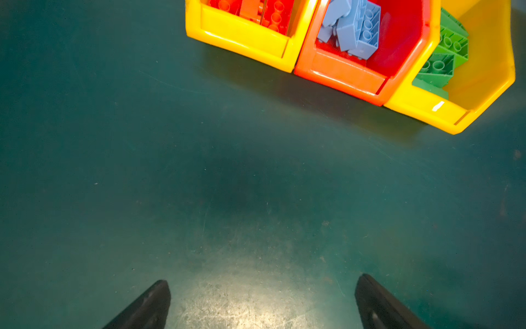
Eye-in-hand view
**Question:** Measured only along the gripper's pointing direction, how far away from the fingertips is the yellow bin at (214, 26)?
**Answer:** 168 mm

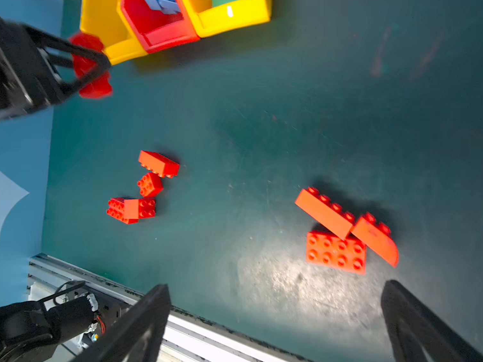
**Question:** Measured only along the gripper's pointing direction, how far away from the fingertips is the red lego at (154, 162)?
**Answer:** 263 mm

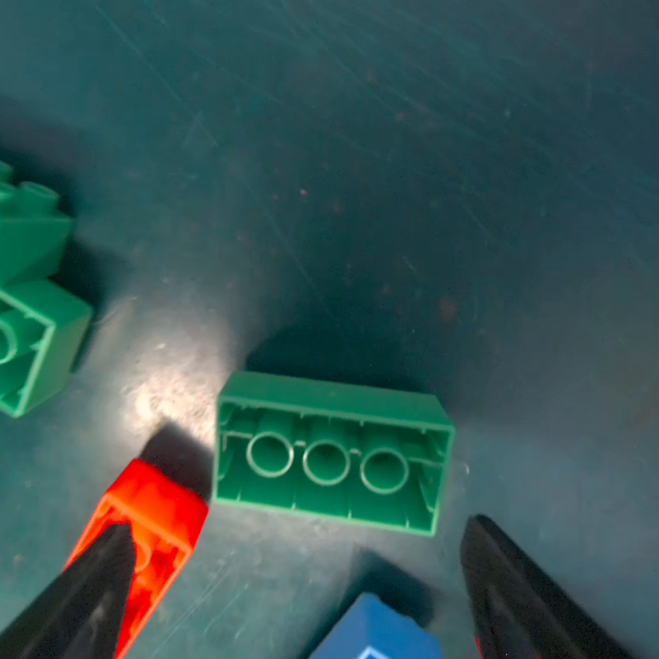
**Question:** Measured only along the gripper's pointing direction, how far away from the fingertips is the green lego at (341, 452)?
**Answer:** 22 mm

